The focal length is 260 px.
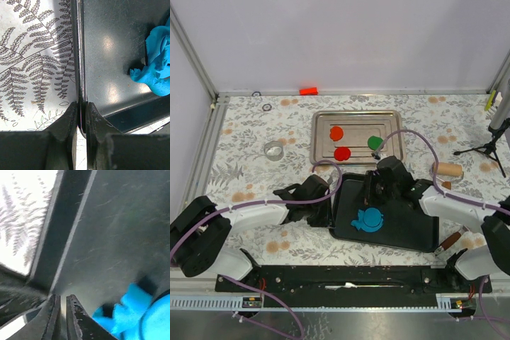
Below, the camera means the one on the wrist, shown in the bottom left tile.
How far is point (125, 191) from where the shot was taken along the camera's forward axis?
0.19m

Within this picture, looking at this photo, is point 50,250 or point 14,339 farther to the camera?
point 50,250

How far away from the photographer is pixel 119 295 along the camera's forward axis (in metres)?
0.21

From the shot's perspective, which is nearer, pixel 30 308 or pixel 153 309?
pixel 153 309

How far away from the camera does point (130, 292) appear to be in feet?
0.62

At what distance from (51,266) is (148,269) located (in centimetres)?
8.9

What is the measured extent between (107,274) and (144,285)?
0.03 meters

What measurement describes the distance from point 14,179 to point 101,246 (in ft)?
0.37

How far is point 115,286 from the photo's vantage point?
21.5 cm

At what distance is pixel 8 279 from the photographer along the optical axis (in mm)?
215

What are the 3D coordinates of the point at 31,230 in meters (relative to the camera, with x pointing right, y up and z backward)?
(-0.053, 0.023, -0.257)

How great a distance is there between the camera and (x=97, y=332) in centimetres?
9.0

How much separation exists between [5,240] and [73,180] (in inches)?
4.77

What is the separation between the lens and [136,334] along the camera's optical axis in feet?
0.67

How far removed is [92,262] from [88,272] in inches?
0.44

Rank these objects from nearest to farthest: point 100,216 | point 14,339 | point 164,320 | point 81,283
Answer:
point 14,339 < point 164,320 < point 100,216 < point 81,283

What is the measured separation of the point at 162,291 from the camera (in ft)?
0.63

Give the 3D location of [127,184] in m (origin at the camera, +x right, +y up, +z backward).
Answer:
(0.030, 0.050, -0.192)

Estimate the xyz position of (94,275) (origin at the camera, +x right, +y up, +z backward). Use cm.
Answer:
(0.8, -1.8, -22.5)

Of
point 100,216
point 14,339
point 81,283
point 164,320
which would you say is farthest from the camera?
point 81,283

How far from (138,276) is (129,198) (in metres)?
0.06

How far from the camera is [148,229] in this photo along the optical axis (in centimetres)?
19.0
